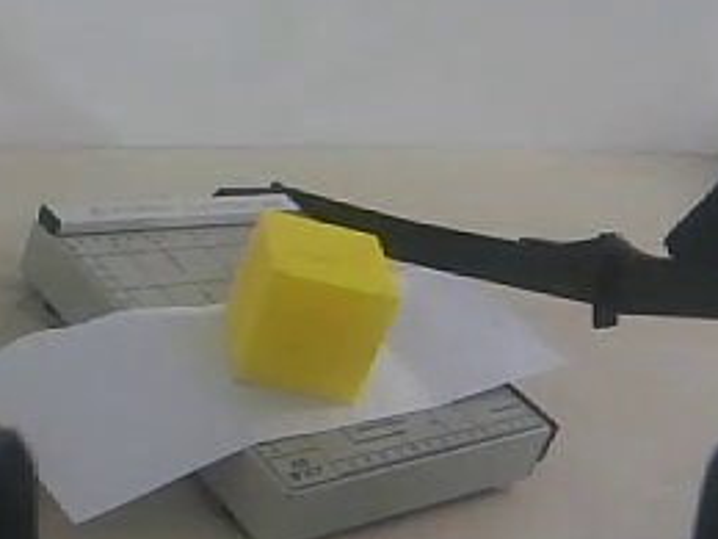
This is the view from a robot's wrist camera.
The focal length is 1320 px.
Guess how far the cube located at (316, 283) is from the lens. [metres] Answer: That's 0.59 m.
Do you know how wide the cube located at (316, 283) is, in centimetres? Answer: Maybe 8 cm.
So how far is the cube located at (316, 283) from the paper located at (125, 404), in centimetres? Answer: Around 10 cm, point to point.
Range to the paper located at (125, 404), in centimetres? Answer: About 57 cm from the camera.
